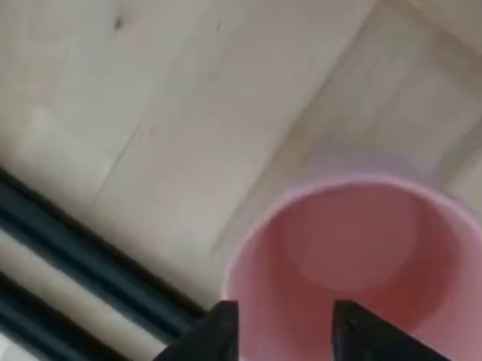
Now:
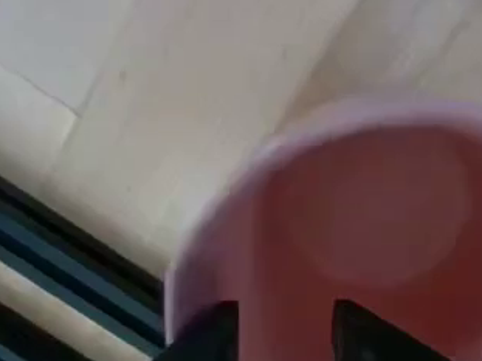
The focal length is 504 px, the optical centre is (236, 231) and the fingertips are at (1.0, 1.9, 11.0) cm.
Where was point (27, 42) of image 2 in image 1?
[81, 107]
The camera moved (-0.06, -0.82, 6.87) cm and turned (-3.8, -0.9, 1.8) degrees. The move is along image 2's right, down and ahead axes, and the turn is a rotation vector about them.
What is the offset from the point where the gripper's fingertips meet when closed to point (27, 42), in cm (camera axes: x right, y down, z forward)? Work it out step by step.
Match in image 1: (81, 107)
Lens distortion: small
With the camera's turn undone = (81, 107) rotated by (3.8, 0.9, -1.8) degrees = (82, 77)
Shift in x = 82 − 27 = 55 px
Pixels from centre = 82 − 236 = -154 px
Depth = (focal length × move right − pixels from centre × move ahead) ÷ shift = (504 × (-0.06) − (-154) × 6.87) ÷ 55 = (-30.24 − (-1057.98)) ÷ 55 = 1027.74 ÷ 55 = 18.7 cm
Right of the camera ≈ -7.9 cm
Down from the camera ≈ -7.1 cm
From the fingertips = (right, down, depth) − fingertips = (-7.9, -7.1, 18.7) − (1.0, 1.9, 11.0) = (-8.9, -9.0, 7.7) cm
Between the fingers? no
